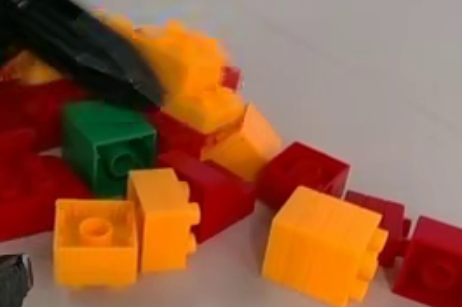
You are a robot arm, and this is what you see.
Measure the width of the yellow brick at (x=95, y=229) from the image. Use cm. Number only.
3.0
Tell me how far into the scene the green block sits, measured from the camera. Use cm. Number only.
29.2
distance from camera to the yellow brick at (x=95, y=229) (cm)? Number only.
26.5
